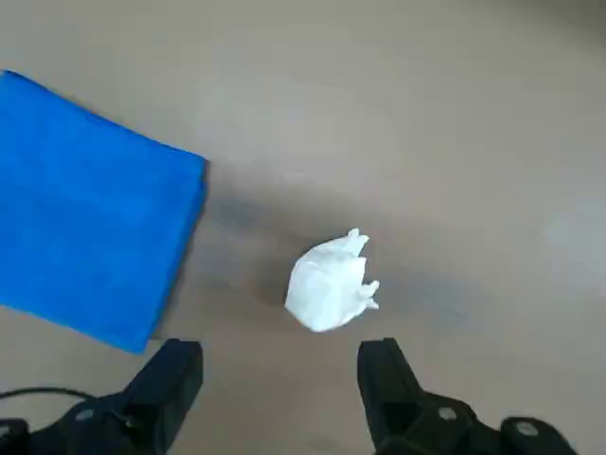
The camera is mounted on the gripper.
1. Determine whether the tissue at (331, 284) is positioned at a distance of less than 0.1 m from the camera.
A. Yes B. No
B
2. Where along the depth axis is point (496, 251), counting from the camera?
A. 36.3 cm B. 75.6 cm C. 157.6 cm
A
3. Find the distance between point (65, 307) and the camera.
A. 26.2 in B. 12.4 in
B
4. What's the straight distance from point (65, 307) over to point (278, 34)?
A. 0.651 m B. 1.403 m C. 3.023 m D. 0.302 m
D
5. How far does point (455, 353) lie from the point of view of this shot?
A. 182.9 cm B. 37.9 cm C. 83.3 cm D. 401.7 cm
B
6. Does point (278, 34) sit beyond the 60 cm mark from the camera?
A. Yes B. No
B
